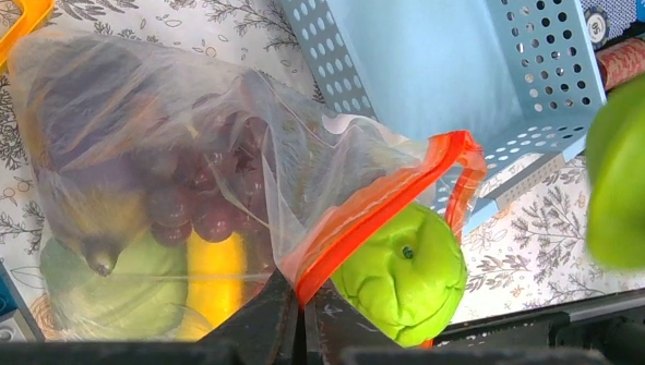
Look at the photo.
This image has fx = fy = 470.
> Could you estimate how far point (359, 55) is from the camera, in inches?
about 15.6 in
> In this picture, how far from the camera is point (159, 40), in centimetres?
about 33.2 cm
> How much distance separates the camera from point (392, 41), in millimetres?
about 409 mm
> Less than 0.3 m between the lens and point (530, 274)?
no
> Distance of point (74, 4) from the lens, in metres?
about 0.308 m
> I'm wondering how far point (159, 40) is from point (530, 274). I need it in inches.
about 16.7 in
